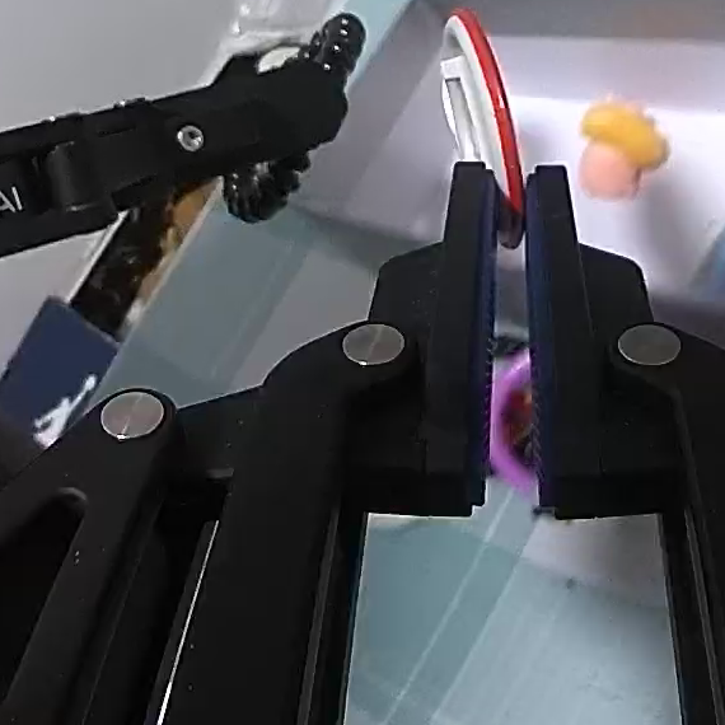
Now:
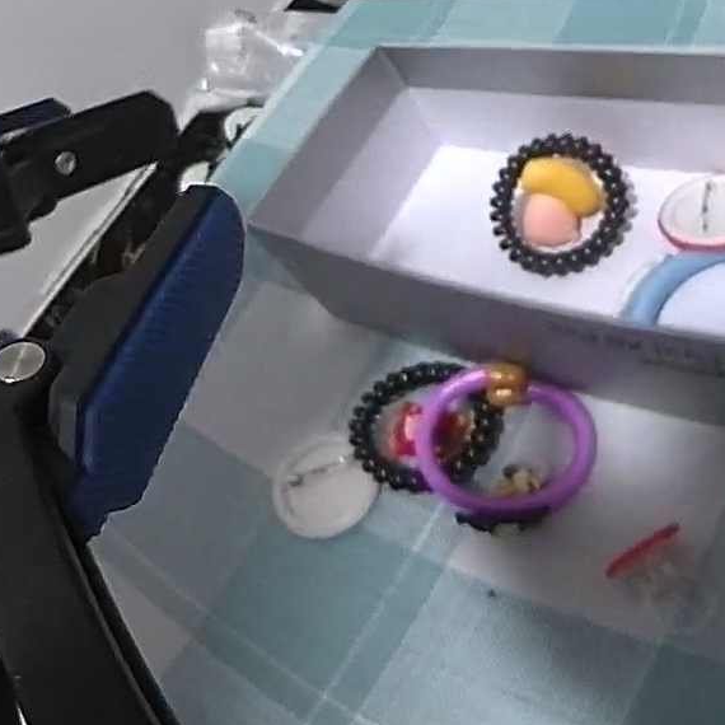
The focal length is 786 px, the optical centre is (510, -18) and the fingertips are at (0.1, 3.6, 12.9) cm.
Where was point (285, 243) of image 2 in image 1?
[330, 215]
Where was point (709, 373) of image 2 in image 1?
out of view
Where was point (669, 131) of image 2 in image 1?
out of view
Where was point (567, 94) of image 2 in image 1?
[625, 37]
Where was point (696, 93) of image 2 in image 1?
out of view
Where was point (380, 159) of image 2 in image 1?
[426, 113]
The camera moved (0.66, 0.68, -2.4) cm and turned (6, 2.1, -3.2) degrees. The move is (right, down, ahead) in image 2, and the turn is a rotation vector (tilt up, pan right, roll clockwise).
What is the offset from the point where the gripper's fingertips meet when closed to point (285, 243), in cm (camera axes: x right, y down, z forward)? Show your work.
Same point in image 1: (330, 215)
Lens distortion: too large to triangulate
Depth by eye: about 24.9 cm
Right of the camera: about -7.6 cm
Down from the camera: about 8.9 cm
From the fingertips = (right, down, depth) - fingertips = (-7.6, 8.9, 24.9) - (0.1, 3.6, 12.9) = (-7.7, 5.3, 12.0) cm
Between the fingers? no
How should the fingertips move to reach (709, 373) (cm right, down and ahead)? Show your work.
Same point in image 1: out of view, so can't triangulate
Depth by eye: about 17.4 cm
Right of the camera: about 5.0 cm
Down from the camera: about 9.7 cm
From the fingertips = (right, down, depth) - fingertips = (5.0, 9.7, 17.4) - (0.1, 3.6, 12.9) = (4.9, 6.1, 4.5) cm
Between the fingers? no
